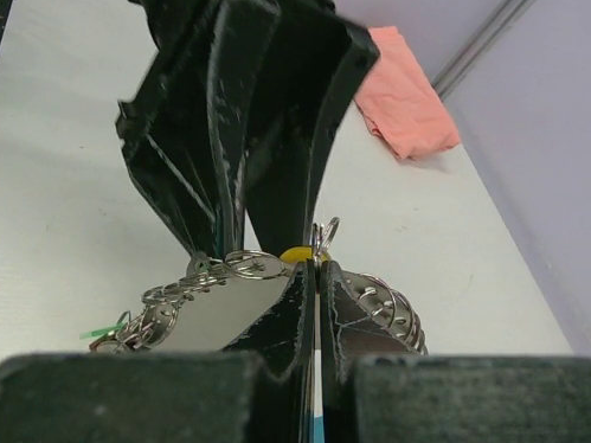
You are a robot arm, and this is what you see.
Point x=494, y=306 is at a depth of 58.2 centimetres.
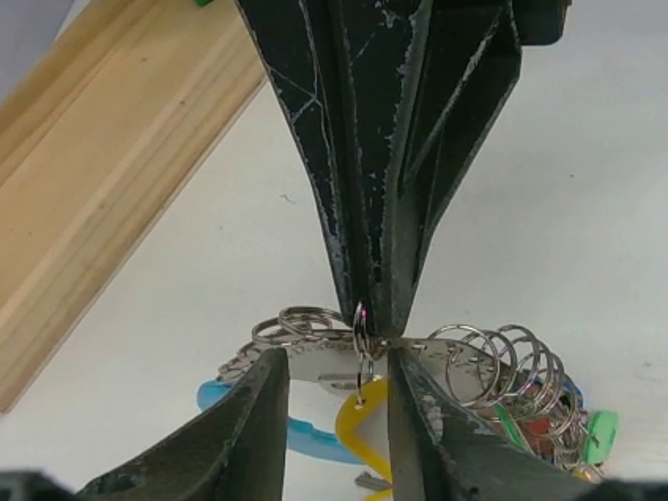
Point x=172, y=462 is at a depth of 8.0 centimetres.
